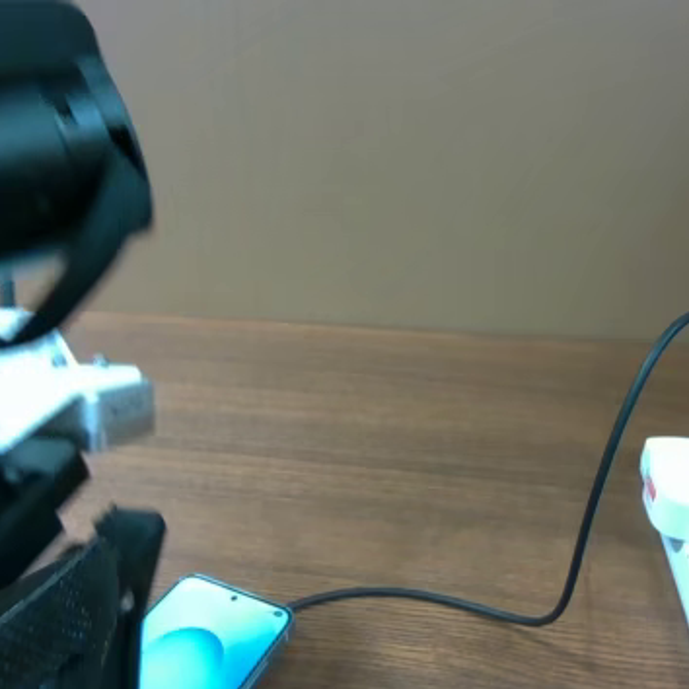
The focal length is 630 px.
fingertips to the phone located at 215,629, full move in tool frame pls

The gripper should go 97 millimetres to the left, 168 millimetres down and 138 millimetres forward.

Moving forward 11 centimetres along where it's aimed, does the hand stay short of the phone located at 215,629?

Yes

